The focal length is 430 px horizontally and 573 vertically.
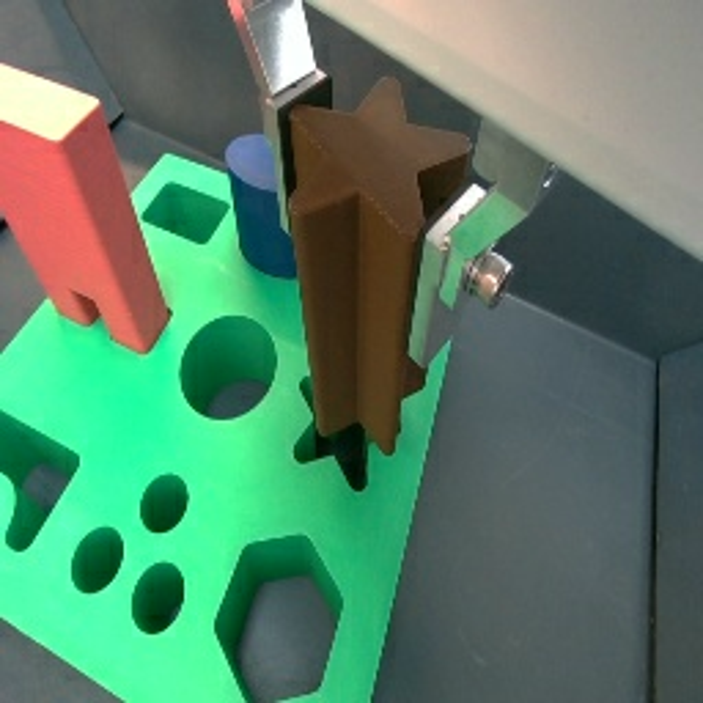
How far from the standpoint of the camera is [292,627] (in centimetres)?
22.2

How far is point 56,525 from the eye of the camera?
192 millimetres

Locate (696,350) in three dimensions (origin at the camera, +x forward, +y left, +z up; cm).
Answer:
(28.7, -23.9, 0.1)

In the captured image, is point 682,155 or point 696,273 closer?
point 682,155

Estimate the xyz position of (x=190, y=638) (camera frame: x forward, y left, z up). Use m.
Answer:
(0.173, 0.062, -0.088)

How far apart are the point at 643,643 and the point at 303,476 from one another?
193 millimetres

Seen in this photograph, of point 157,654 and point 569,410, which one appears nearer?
point 157,654

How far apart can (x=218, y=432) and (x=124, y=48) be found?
317 mm

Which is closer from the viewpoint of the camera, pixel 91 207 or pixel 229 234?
pixel 91 207

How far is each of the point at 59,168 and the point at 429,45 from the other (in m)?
0.153

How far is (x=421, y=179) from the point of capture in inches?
4.82

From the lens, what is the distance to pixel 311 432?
226 mm

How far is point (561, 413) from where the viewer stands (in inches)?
11.28

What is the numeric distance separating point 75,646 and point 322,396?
0.126 metres

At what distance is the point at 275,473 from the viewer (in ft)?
0.679

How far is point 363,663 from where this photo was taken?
6.77 inches

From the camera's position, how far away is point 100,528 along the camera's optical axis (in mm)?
193

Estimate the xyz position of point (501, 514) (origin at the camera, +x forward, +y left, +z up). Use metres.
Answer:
(0.254, -0.094, -0.073)

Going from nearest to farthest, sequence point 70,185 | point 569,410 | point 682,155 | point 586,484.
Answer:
point 682,155, point 70,185, point 586,484, point 569,410

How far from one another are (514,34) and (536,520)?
0.234 metres

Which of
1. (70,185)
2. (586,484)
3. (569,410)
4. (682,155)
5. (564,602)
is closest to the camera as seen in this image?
(682,155)

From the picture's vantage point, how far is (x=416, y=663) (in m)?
0.217

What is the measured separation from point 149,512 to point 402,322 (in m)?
0.152
